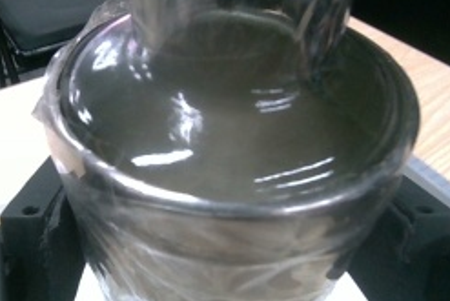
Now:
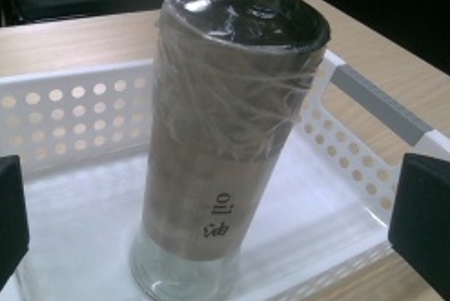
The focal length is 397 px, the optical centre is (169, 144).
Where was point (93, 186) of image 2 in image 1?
[85, 297]
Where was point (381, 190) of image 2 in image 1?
hidden
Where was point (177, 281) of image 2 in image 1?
out of view
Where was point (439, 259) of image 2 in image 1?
on the gripper
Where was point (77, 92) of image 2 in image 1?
hidden
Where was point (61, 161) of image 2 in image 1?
hidden
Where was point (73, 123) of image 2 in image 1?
hidden
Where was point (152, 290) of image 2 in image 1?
out of view
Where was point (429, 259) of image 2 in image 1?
on the gripper
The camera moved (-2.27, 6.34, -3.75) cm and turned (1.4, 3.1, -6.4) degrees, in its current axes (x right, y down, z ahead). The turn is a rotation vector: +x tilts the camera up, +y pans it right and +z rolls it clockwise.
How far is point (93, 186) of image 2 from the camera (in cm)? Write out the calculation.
In image 1: (85, 297)
Lens distortion: small
With the camera's turn undone = (85, 297) rotated by (-1.4, -3.1, 6.4) degrees = (44, 299)
Shift in y = 299 - 186 = 113 px
Pixels from centre = 299 - 144 = 155 px
Depth = (focal length · move down - pixels from centre · move ahead) / shift = (397 · 6.34 - 155 · (-3.75)) / 113 = (2516.98 - (-581.25)) / 113 = 3098.23 / 113 = 27.4 cm
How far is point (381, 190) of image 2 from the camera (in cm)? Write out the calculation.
In image 1: hidden, so can't triangulate
Depth by eye ≈ 28.2 cm
